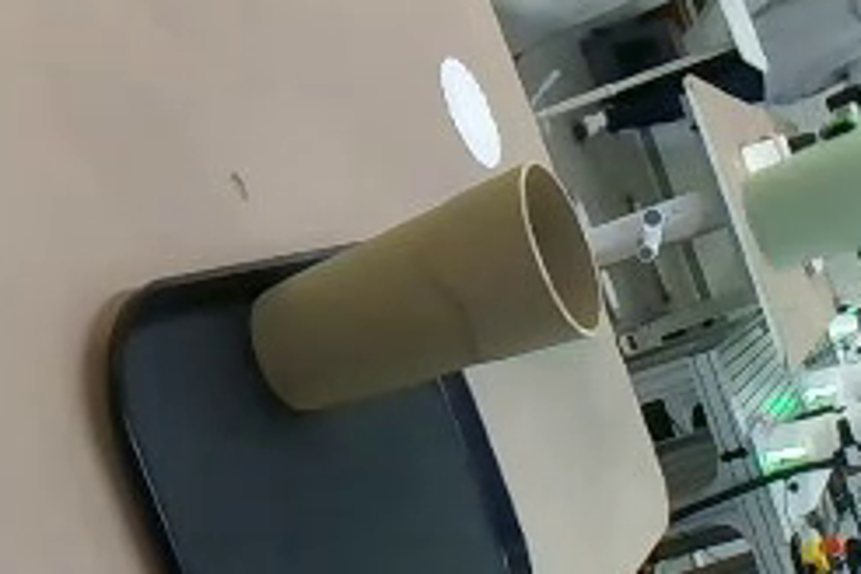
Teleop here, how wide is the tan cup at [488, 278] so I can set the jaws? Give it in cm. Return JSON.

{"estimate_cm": 6.9}

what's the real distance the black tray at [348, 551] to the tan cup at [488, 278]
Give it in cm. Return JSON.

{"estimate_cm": 17.3}

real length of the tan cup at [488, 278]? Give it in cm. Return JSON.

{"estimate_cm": 17.0}

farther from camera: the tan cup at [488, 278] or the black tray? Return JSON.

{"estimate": "black tray"}

